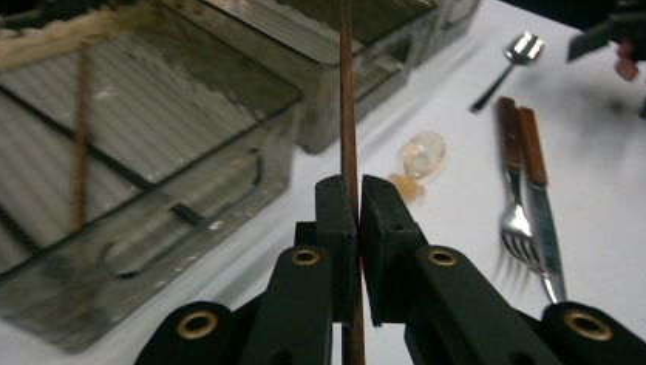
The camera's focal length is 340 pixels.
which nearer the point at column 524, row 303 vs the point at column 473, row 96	point at column 524, row 303
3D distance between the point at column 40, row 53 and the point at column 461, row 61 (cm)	41.1
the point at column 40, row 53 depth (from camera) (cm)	28.4
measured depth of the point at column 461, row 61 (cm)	38.1
